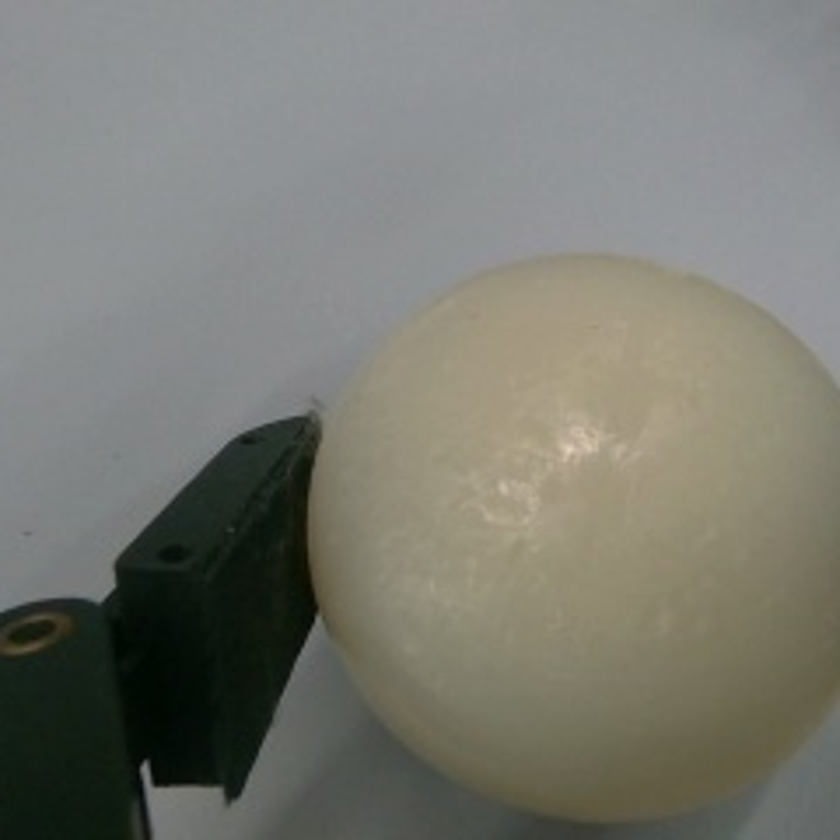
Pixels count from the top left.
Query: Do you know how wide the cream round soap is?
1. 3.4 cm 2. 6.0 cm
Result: 2.
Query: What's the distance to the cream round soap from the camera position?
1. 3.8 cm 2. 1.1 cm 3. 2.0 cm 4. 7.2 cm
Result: 4.
